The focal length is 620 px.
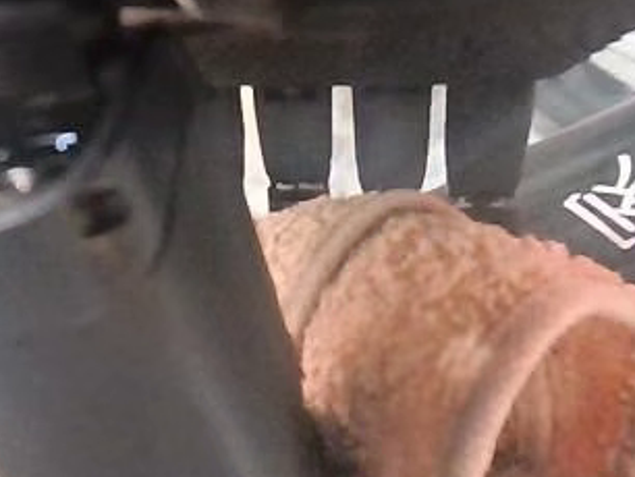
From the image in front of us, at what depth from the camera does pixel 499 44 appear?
0.063m

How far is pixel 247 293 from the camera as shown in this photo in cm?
6.8

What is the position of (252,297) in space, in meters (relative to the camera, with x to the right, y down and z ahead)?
(-0.007, 0.007, 0.069)

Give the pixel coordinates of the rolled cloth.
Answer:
(476,345)

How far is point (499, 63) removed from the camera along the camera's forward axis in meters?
0.066

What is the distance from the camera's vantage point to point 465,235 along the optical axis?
8.5 cm

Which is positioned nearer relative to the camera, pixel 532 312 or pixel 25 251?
pixel 25 251

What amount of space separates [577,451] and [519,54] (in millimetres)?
57

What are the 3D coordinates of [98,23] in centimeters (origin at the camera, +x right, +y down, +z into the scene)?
(-1.9, -1.9, 5.5)

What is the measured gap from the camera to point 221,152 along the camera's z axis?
64mm

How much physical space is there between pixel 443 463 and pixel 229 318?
0.031m

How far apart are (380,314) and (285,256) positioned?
0.063 ft

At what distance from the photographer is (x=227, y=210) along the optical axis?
6.5 centimetres

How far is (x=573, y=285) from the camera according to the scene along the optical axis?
7.8 cm

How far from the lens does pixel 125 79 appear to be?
55 millimetres

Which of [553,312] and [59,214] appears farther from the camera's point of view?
[553,312]

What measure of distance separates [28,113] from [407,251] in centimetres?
4.9
